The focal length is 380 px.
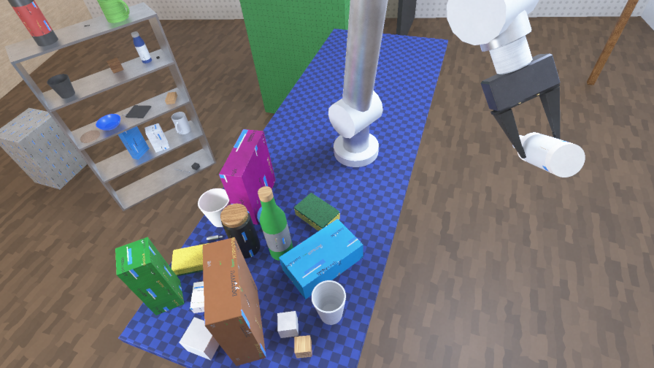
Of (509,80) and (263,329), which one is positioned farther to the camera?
(263,329)

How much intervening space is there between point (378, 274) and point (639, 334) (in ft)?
4.141

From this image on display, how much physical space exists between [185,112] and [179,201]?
83.9 cm

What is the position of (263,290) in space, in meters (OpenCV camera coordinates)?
(-0.151, 0.255, 0.900)

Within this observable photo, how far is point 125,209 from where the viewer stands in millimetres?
2055

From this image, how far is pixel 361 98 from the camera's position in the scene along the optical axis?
0.992 m

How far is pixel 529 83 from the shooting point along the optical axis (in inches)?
25.98

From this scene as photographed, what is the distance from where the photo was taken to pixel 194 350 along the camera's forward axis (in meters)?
0.787

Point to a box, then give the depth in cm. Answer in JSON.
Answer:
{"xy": [199, 339], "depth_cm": 78.0}

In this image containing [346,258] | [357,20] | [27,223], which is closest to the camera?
[357,20]

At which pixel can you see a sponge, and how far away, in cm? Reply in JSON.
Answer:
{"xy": [316, 212], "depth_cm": 100.8}

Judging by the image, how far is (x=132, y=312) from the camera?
1.655 metres

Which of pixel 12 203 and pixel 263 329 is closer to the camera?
pixel 263 329

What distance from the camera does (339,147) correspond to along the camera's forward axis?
1.170 meters

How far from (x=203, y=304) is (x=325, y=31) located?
1576 millimetres

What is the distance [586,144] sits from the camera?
215.6 centimetres

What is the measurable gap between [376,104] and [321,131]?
0.914 feet

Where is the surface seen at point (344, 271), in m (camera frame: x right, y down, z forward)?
(0.042, 0.213, 0.919)

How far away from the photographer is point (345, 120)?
1.040 m
